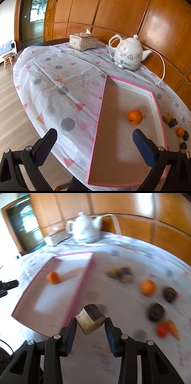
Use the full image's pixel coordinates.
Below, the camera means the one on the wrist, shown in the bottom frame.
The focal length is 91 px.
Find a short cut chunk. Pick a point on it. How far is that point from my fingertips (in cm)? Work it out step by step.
Where the fingertips would meet: at (91, 320), depth ≈ 12.9 cm
Short cut chunk: at (92, 314), depth ≈ 9.9 cm
Forward = object depth - fingertip depth = 9.9 - 12.9 = -3.0 cm
Right of the fingertips ≈ 0.1 cm
Down from the fingertips ≈ -1.5 cm
Distance = √(forward² + right² + down²) = √((-3.0)² + 0.1² + (-1.5)²) = 3.4 cm
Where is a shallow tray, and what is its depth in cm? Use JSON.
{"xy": [77, 292], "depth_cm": 20.1}
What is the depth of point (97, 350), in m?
0.140
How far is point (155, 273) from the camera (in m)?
0.231
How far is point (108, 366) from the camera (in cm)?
11.7
